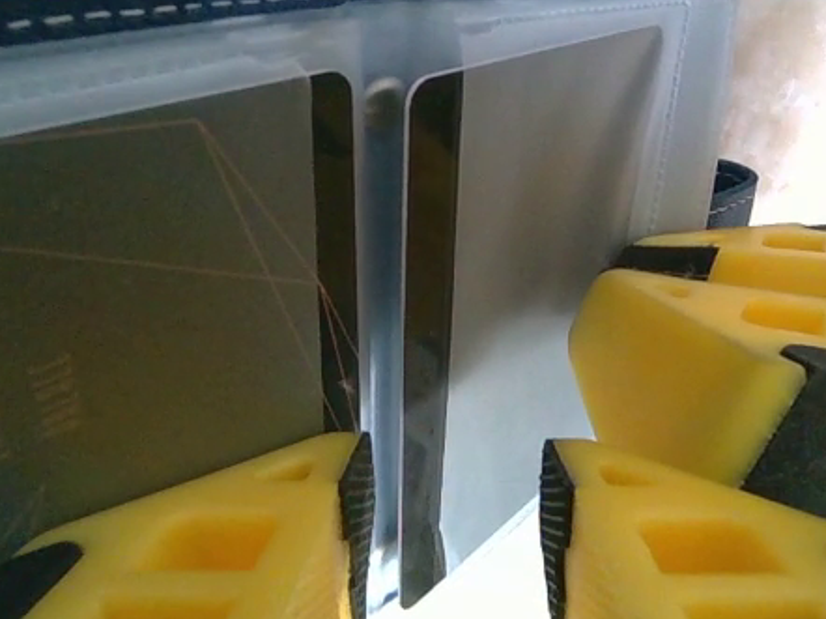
Suppose a radar at the camera lens pinged once. Would the echo off the dark card near column 92, row 290 arrive after the echo off the glossy grey card near column 548, row 217?
no

If the dark card near column 92, row 290 and the glossy grey card near column 548, row 217 were accidentally swapped, on which side of the glossy grey card near column 548, row 217 would the dark card near column 92, row 290 then be, left or right?
right

Which way, left or right, would the dark card near column 92, row 290 travel in the picture if someone kicked it straight away from the glossy grey card near column 548, row 217?
left

